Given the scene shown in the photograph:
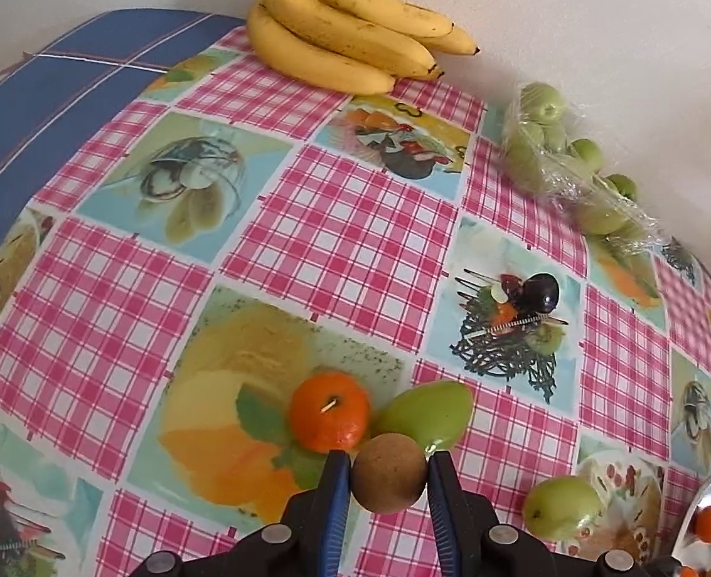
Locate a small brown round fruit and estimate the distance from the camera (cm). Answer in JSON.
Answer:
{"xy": [388, 471], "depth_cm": 10.8}

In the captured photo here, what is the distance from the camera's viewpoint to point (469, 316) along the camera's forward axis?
23.9 centimetres

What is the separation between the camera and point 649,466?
0.216 m

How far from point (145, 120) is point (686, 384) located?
54.8cm

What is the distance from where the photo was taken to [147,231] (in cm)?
21.6

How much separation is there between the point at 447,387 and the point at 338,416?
0.057 m

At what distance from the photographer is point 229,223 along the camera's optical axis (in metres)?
0.230

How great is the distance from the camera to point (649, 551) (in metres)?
0.180

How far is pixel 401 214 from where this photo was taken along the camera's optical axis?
10.41 inches

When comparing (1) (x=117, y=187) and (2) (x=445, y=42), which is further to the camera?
(2) (x=445, y=42)

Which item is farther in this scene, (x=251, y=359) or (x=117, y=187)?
(x=117, y=187)

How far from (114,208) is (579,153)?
41.2 cm

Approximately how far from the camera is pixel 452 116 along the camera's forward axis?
0.357 meters

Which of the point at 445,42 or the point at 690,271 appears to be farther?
the point at 690,271

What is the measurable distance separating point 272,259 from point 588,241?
0.924 ft

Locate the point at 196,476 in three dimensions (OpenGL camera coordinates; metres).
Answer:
(-0.078, -0.086, -0.157)

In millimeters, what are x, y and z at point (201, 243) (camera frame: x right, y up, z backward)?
(-93, 30, -220)

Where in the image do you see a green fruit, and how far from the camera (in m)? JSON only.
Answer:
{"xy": [427, 414], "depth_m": 0.166}

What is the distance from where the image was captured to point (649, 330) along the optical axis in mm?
284

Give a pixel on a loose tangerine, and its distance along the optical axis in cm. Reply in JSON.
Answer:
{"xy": [329, 411], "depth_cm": 16.1}
